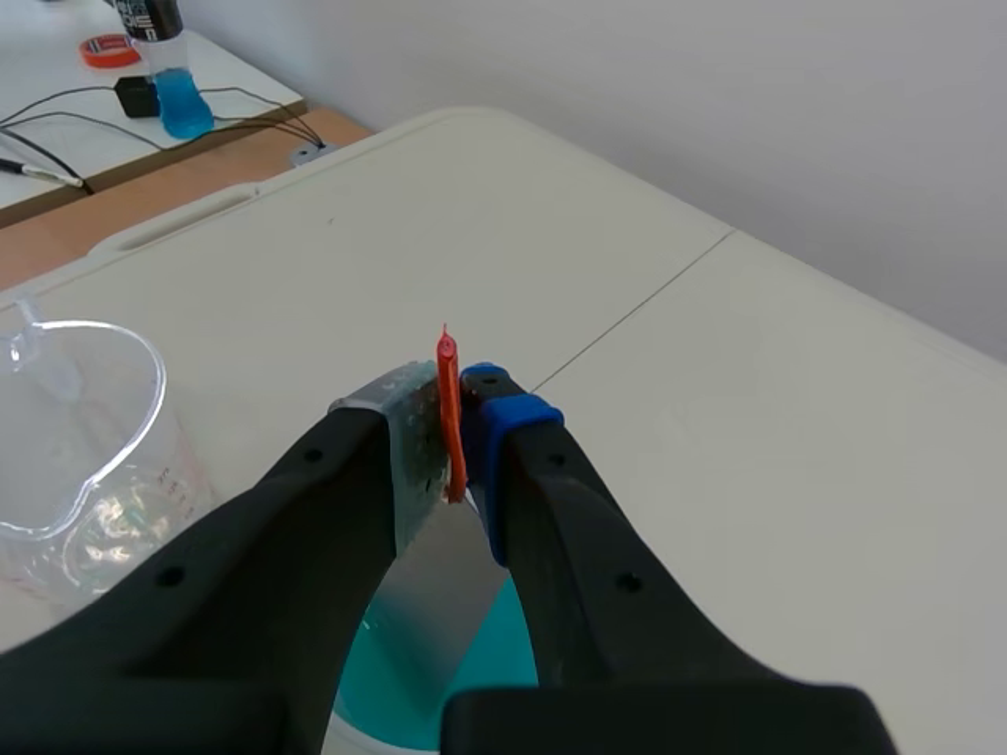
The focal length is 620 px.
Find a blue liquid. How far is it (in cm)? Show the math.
Pixel: (186, 117)
Endpoints: (161, 109), (200, 97)
Apparent size = √((200 - 161)² + (109 - 97)²) = 41 px
Actual size ≈ 5.6 cm
Depth = focal length × actual size / apparent size = 620 × 5.6 / 41 = 84.7 cm
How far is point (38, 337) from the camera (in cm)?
23.8
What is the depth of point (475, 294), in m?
0.387
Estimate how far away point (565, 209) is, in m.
0.446
